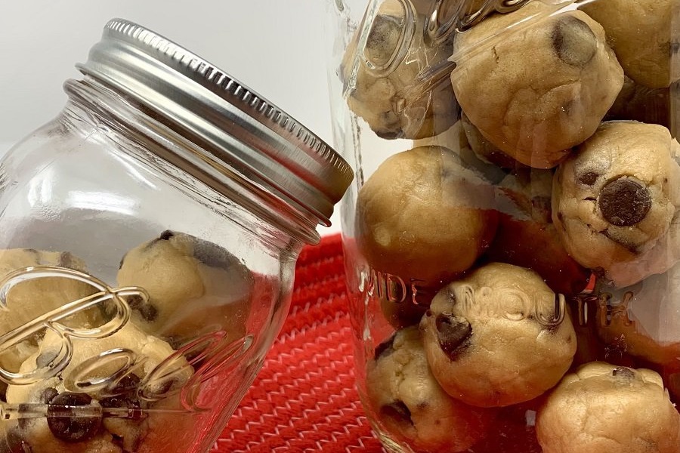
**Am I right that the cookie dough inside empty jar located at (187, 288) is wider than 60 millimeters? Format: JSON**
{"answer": false}

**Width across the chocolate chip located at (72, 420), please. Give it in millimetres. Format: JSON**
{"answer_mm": 13}

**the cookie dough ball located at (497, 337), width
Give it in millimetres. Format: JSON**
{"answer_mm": 35}

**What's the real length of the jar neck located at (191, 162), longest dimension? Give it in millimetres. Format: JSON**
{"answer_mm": 72}

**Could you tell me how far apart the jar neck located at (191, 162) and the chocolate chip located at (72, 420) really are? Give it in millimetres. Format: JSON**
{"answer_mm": 67}

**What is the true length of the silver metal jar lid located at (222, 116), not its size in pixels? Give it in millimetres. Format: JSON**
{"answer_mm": 68}

